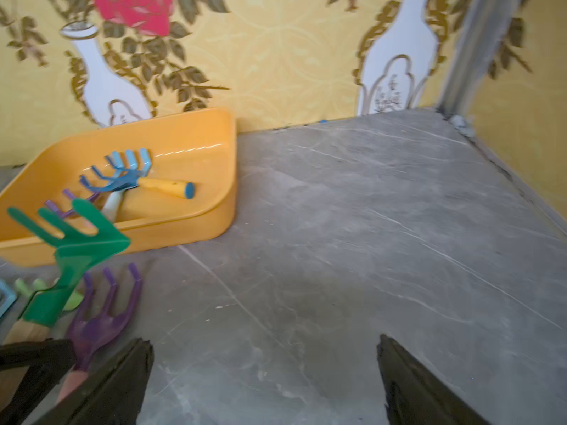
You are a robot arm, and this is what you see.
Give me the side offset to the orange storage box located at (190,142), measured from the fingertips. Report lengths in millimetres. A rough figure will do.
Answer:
left: 129 millimetres
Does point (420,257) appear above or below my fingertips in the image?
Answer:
above
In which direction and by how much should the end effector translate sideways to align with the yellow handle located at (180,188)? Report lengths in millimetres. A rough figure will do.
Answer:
left: 119 millimetres
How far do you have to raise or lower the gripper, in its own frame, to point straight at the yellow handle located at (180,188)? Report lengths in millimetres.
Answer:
down: 46 millimetres
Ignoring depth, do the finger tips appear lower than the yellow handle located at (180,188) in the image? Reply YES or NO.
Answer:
YES
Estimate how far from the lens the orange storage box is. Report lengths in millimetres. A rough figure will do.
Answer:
463 millimetres
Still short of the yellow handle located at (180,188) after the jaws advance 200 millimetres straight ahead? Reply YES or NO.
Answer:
YES
